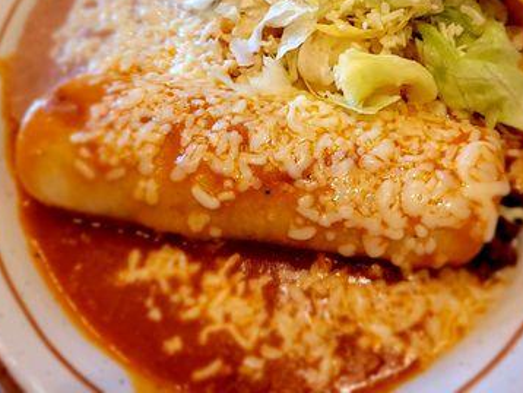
**Looking at this picture, how long is the rolled tortilla at (x=247, y=208)?
a) 30.8 centimetres b) 15.5 centimetres**
b)

**I'd like the distance from the camera to the rolled tortilla at (x=247, y=208).
a) 49.4 centimetres b) 30.1 centimetres**
b)

